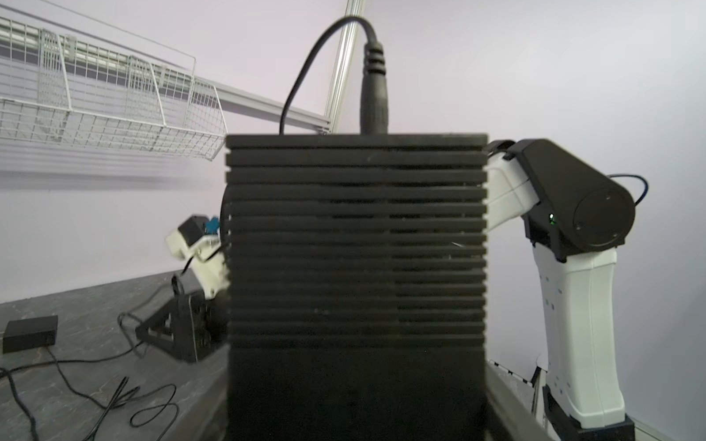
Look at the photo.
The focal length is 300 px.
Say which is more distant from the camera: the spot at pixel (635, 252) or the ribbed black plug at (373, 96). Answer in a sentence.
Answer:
Between the spot at pixel (635, 252) and the ribbed black plug at (373, 96), the one lying at greater depth is the spot at pixel (635, 252).
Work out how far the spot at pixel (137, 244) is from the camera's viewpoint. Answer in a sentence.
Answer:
From the lens, the spot at pixel (137, 244) is about 62.5 centimetres away.
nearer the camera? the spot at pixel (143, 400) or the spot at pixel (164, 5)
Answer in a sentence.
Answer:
Between the spot at pixel (143, 400) and the spot at pixel (164, 5), the one closer to the camera is the spot at pixel (143, 400).
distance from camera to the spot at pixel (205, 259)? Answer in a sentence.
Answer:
Looking through the camera, the spot at pixel (205, 259) is about 34.8 centimetres away.
